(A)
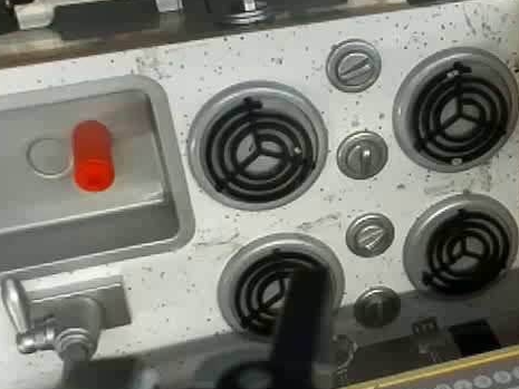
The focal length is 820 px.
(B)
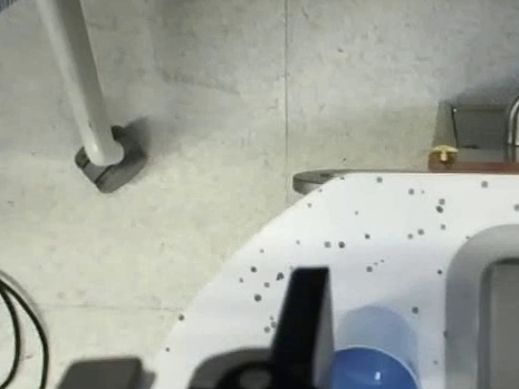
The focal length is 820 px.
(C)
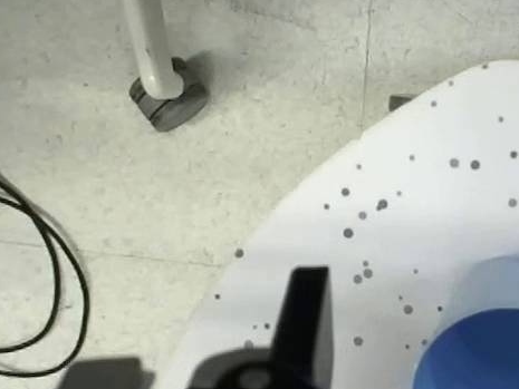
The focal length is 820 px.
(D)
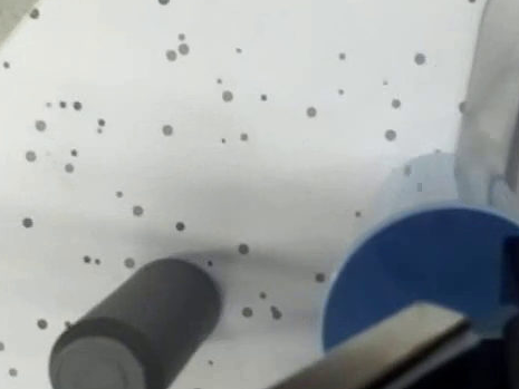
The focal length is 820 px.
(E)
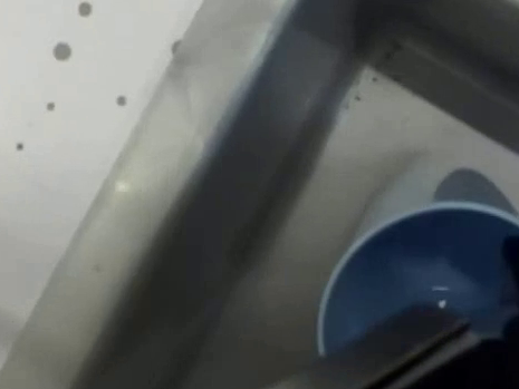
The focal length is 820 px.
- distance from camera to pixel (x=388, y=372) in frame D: 10.8cm
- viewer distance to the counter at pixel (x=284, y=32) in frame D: 23.3cm
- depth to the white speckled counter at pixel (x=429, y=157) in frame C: 25.7cm
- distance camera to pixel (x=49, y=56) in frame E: 16.7cm
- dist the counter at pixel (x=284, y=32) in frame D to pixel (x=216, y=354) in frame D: 10.0cm
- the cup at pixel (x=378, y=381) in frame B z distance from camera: 30.0cm
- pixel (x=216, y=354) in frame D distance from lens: 25.9cm
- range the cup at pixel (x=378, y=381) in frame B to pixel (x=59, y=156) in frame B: 80.6cm
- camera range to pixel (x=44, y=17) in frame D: 25.1cm
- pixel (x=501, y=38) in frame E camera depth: 17.1cm
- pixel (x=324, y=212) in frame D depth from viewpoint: 24.1cm
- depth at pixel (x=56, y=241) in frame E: 16.8cm
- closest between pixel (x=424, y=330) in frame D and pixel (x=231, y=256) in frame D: pixel (x=424, y=330) in frame D
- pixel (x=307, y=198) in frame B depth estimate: 37.9cm
